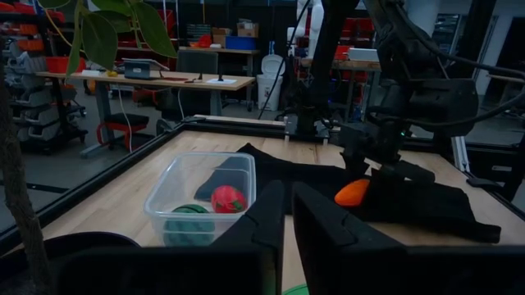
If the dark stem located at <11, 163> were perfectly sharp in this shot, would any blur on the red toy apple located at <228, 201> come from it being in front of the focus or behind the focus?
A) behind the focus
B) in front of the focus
A
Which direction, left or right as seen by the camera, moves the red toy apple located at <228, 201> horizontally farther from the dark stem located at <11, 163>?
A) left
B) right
B
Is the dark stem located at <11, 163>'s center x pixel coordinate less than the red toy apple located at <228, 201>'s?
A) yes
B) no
A
